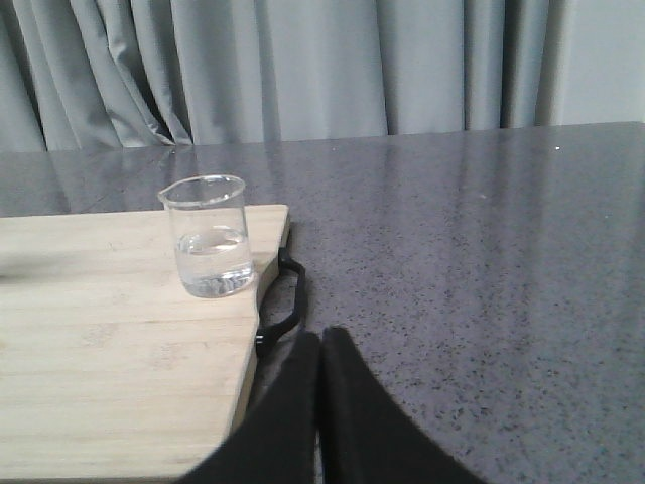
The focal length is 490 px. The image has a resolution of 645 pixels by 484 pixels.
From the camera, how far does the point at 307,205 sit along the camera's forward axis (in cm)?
48.0

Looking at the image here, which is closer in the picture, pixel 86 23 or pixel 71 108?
pixel 86 23

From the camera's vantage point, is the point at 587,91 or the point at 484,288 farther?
the point at 587,91

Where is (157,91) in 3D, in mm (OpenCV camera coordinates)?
(-242, -201, 714)

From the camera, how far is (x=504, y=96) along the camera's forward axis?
28.41 inches

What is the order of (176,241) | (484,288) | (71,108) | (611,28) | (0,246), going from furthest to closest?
(71,108) → (611,28) → (0,246) → (484,288) → (176,241)

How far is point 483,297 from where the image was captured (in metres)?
0.31

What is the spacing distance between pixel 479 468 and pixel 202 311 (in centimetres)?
16.0

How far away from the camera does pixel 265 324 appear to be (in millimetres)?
295

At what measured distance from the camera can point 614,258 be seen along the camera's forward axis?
0.34 metres

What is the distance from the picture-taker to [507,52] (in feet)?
2.29

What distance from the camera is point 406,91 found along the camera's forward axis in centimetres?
71.9

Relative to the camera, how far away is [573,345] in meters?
0.26

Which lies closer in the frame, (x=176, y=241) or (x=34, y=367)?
(x=34, y=367)

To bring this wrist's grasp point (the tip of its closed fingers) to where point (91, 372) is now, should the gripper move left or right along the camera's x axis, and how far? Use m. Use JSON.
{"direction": "left", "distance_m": 0.111}

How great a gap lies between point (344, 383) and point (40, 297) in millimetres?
280

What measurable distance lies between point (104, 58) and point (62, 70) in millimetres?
65

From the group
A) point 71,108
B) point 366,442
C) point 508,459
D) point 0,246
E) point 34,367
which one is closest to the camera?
point 366,442

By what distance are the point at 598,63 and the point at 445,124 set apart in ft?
0.70

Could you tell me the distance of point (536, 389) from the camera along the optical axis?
23.1cm

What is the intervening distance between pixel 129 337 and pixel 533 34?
2.134 feet

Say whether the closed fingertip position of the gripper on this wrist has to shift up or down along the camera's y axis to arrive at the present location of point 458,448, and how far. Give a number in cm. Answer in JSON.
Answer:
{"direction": "down", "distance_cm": 5.7}

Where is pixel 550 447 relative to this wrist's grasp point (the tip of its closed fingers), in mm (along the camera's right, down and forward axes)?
(90, 55, 84)

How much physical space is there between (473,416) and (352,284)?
12.9 cm

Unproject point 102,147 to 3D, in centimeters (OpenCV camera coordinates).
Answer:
(-34.4, -12.8, 76.3)

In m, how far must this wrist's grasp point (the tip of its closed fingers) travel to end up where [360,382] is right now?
0.03

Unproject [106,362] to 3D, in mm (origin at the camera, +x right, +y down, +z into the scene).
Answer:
(-107, 64, 241)
